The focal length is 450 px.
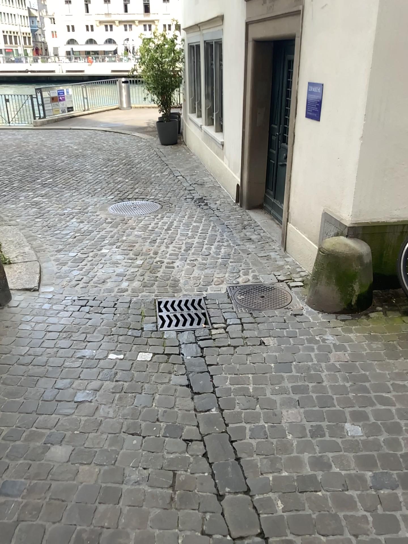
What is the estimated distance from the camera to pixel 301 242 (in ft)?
13.6

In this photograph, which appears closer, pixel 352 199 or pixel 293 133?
pixel 352 199

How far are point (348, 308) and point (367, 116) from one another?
132cm

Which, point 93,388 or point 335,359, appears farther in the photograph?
point 335,359

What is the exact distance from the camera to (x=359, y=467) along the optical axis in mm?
1915

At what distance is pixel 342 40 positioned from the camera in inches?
122

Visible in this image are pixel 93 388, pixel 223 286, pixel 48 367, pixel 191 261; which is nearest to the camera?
pixel 93 388

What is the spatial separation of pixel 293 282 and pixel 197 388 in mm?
1655

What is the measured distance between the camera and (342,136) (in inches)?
128

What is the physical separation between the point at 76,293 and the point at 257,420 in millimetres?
1978

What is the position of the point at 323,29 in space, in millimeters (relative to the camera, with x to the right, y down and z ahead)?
(885, -1744, 3338)

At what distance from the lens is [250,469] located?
1.96 m

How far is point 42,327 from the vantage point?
312 cm

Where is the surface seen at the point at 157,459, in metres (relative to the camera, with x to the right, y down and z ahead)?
(-0.20, 0.86, 2.01)

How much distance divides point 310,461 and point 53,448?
1148mm

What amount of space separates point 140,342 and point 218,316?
2.13ft

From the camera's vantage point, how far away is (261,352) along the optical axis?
111 inches

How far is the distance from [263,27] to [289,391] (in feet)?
11.8

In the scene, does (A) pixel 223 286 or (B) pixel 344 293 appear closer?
(B) pixel 344 293

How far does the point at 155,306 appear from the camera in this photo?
3475 millimetres

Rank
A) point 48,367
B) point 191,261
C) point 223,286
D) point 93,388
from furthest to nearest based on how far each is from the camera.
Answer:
point 191,261, point 223,286, point 48,367, point 93,388

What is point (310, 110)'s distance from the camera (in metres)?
3.66

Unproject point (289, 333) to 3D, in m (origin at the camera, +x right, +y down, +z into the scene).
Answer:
(0.58, 0.45, 3.04)
